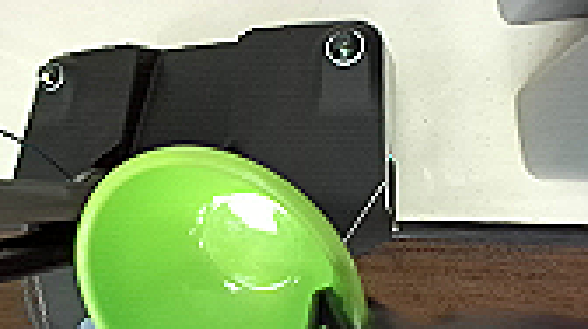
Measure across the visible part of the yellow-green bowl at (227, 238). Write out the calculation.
Real size ≈ 11.7 cm
Edges: (78, 238), (337, 238)
Size in pixels = 337 − 78 = 259 px
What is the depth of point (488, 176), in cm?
64.8
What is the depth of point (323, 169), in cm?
43.2
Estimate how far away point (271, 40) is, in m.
0.492
